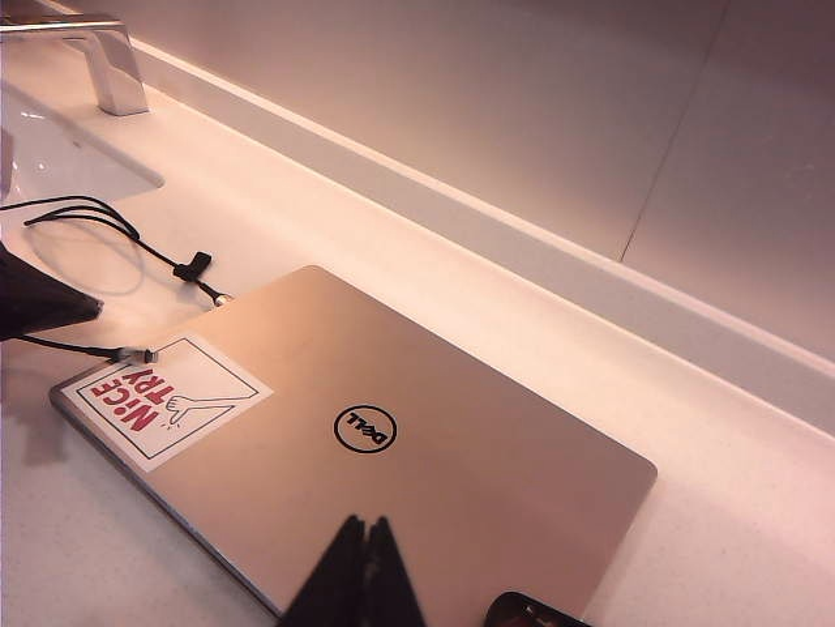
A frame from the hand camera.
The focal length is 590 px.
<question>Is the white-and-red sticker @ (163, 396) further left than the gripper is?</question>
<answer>yes</answer>
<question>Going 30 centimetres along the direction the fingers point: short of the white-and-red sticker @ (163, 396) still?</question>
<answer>no</answer>
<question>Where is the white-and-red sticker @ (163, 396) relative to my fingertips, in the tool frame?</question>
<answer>16.0 centimetres to the left, 15.9 centimetres down, 22.5 centimetres forward</answer>
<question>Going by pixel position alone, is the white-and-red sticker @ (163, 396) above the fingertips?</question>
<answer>yes</answer>
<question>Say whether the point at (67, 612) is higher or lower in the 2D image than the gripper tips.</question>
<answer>lower</answer>
